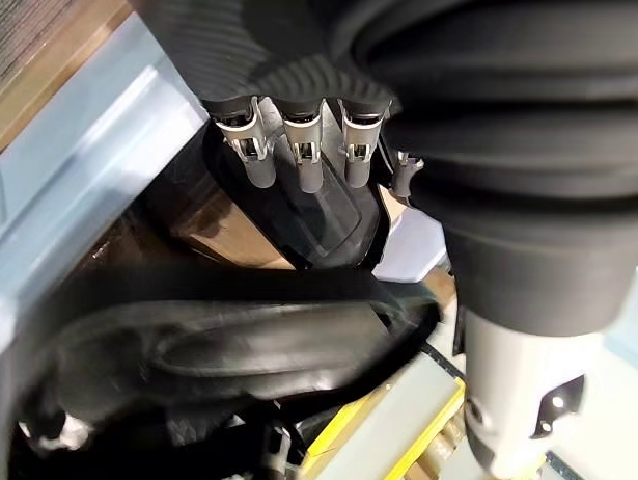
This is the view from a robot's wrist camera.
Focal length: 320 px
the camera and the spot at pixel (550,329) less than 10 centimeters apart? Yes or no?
yes
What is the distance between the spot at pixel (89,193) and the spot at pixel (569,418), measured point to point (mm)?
about 167 millimeters
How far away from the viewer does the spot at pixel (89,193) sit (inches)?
about 5.2 inches
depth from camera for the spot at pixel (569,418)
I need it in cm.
about 6.4 centimeters
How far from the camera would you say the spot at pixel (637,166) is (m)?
about 0.041 meters
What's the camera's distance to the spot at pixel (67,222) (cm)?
about 13.1 centimeters
